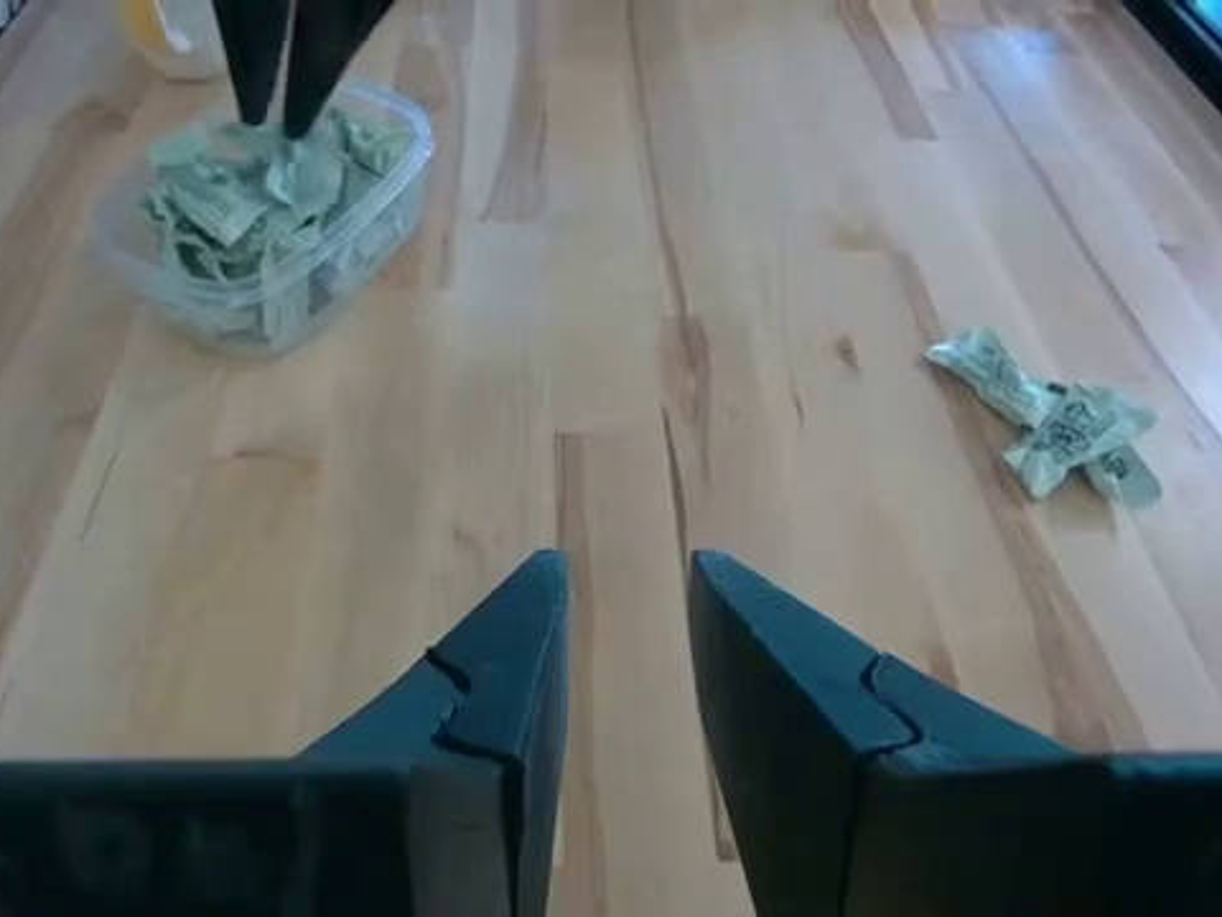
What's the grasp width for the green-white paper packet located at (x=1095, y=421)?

Something like 25 mm.

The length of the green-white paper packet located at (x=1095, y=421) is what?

Probably 51 mm.

